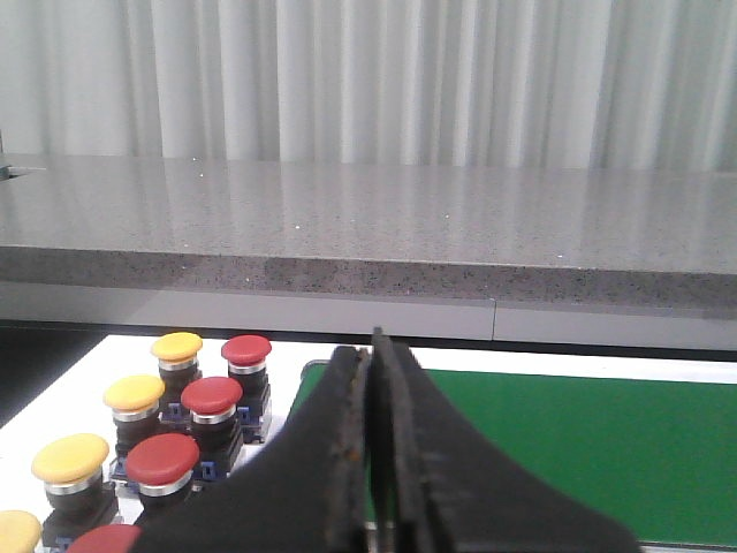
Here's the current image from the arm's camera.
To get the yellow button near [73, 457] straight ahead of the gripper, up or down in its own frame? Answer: For pointing at the yellow button near [73, 457], the required vertical shift in the end effector's frame is down.
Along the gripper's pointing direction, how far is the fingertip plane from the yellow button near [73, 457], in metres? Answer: Counting only the direction the gripper points, the yellow button near [73, 457] is ahead of the jaw tips by 0.157 m.
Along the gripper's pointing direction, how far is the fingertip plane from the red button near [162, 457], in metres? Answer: Counting only the direction the gripper points, the red button near [162, 457] is ahead of the jaw tips by 0.157 m.
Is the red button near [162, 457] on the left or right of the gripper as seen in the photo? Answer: Horizontally, the red button near [162, 457] is offset from the gripper to the left.
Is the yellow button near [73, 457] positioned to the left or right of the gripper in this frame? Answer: Aligning the TCP with the yellow button near [73, 457] requires a shift to the left.
